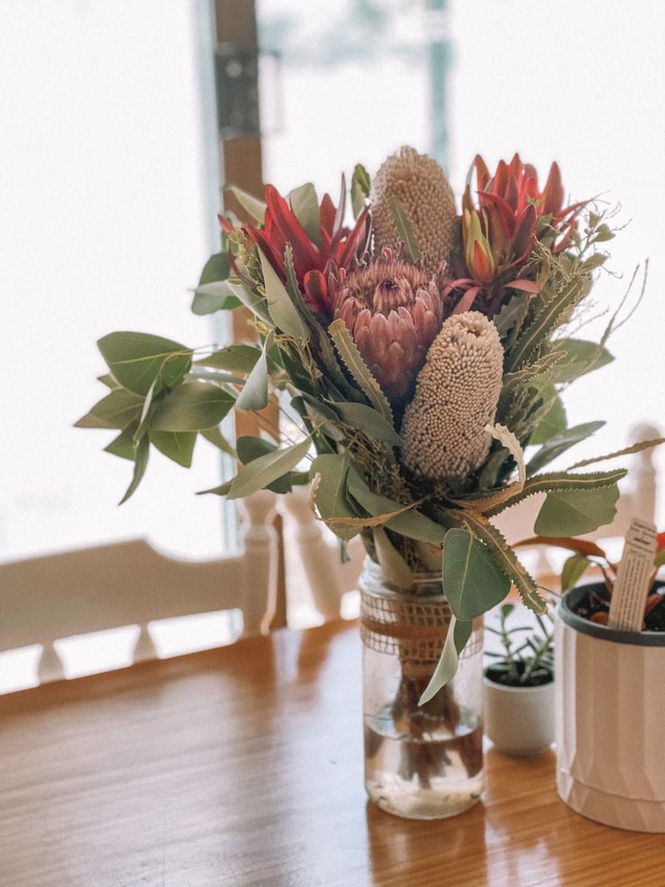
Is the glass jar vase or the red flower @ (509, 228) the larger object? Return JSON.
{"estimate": "glass jar vase"}
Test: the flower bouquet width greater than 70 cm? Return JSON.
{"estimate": false}
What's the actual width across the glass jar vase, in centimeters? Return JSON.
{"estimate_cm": 8.9}
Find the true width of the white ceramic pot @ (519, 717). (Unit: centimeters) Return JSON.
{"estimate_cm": 7.1}
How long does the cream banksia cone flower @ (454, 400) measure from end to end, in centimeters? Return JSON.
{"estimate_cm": 11.5}
